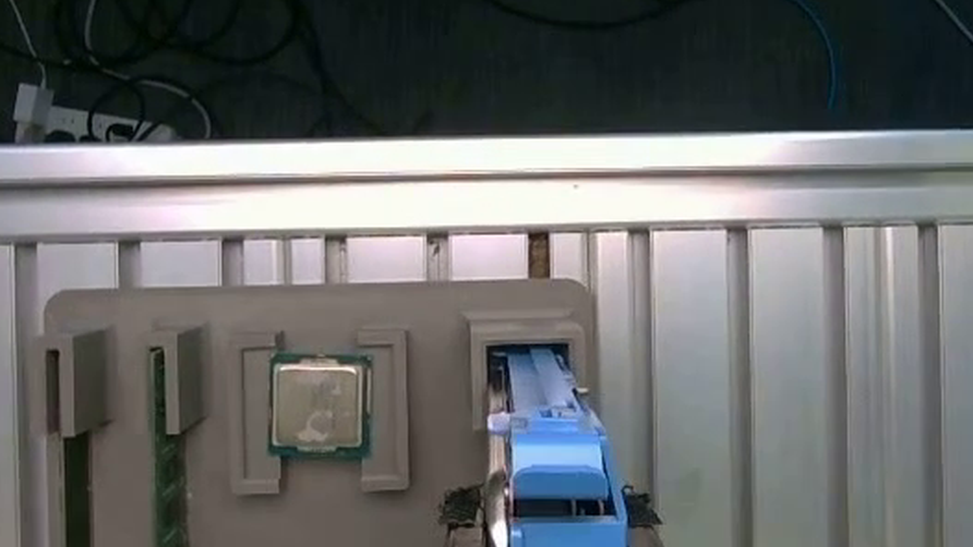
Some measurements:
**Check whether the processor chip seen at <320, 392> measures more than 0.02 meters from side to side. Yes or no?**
yes

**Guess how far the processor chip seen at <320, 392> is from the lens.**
It's roughly 0.263 meters from the lens.

